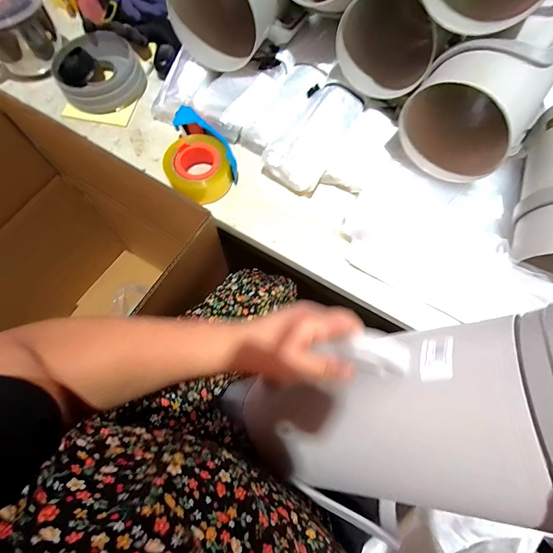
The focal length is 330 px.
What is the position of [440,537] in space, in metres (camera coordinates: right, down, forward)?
(0.263, 0.418, 0.533)

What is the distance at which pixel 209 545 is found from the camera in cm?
20.3

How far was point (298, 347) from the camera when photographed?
0.283 metres

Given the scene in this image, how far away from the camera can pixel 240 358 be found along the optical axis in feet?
0.945

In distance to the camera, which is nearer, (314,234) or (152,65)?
(314,234)

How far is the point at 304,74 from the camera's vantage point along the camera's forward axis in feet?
2.068

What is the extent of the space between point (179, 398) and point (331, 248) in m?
0.323

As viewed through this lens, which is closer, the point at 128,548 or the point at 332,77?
the point at 128,548

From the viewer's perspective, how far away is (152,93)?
0.659 m

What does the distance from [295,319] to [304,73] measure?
547 millimetres

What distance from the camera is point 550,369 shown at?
0.211 metres

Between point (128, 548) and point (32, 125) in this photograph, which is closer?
point (128, 548)

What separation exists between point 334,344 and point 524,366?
0.134 meters

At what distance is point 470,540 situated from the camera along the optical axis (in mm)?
520

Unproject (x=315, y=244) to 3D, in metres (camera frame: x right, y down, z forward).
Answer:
(0.065, -0.053, 0.557)

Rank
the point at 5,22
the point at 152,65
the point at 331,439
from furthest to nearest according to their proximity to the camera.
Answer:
the point at 152,65 > the point at 5,22 > the point at 331,439

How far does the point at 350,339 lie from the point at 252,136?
1.417 feet

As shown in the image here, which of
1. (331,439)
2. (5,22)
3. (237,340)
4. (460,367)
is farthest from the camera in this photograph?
(5,22)

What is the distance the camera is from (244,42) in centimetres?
64.8

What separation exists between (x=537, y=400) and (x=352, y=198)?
0.432 metres

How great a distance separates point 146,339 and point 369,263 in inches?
14.56

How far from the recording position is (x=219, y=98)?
597 mm

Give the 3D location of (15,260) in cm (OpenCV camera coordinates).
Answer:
(-63.1, -3.8, 80.5)
